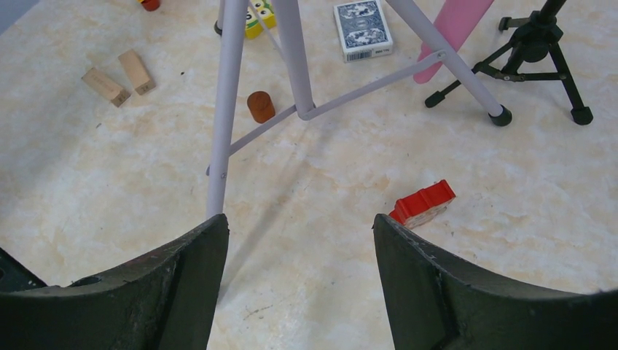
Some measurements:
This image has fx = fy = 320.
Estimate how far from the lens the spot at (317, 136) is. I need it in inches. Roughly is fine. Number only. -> 15
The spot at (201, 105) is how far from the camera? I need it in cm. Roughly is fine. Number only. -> 42
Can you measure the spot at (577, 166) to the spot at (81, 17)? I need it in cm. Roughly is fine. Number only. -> 74
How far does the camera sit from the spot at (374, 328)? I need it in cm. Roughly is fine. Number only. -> 30
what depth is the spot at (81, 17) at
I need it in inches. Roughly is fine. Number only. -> 21
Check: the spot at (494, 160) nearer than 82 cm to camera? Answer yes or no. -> yes
